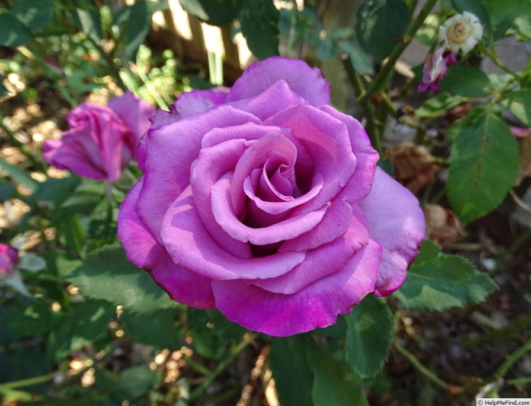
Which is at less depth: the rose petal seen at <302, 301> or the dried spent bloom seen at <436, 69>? the rose petal
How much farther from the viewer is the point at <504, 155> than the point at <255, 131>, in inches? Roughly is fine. about 3 inches
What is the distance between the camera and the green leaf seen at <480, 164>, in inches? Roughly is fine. about 11 inches
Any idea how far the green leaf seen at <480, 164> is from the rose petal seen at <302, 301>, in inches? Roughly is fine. about 5 inches
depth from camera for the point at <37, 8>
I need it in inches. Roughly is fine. about 11 inches
